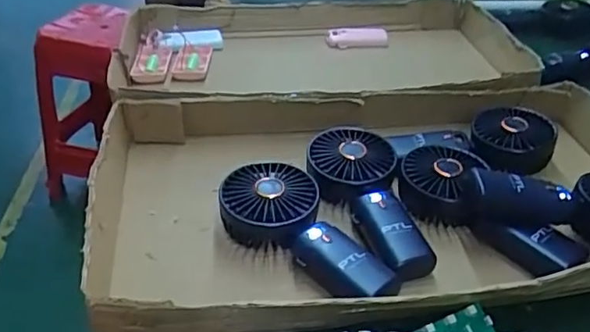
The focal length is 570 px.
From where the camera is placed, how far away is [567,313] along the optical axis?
44.7cm

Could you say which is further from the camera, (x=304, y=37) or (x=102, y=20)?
(x=102, y=20)

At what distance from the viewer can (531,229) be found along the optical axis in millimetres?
486

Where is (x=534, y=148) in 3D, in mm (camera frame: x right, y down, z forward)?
(242, -18, 565)

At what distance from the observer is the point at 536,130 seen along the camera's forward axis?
23.17 inches

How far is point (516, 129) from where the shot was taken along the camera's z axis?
1.937 feet

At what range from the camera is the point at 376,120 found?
25.97 inches

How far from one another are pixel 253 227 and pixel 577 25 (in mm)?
703

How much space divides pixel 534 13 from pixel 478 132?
18.54 inches

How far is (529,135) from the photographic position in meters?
0.582

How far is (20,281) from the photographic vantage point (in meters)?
1.482

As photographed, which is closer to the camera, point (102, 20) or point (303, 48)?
point (303, 48)

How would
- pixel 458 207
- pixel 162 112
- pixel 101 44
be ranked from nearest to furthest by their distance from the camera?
pixel 458 207
pixel 162 112
pixel 101 44

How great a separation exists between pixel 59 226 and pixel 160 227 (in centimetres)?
117.0

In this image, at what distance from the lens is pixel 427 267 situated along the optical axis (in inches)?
18.53

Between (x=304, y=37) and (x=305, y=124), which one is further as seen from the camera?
(x=304, y=37)

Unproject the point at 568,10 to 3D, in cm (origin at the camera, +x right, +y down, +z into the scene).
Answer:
(45.6, -25.9, 93.3)

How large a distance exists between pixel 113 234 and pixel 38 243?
1.157 m

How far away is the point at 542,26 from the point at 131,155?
71.7cm

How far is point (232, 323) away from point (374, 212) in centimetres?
16.8

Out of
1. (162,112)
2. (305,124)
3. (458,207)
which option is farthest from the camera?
(305,124)

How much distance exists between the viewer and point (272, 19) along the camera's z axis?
89.1 centimetres

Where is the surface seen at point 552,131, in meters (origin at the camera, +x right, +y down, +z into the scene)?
(0.272, -0.036, 0.589)
